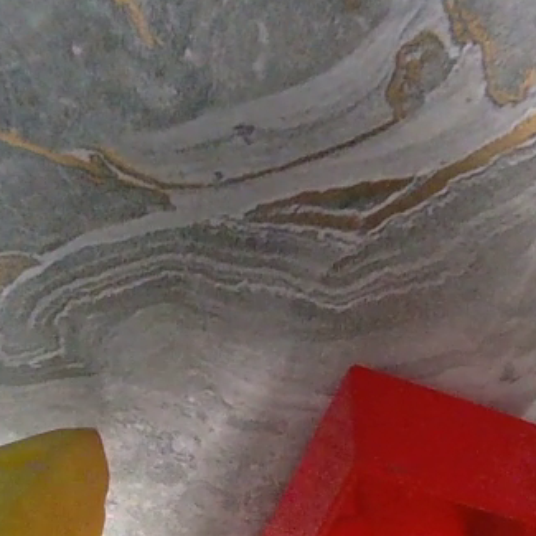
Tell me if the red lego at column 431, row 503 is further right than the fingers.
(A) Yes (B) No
(A) Yes
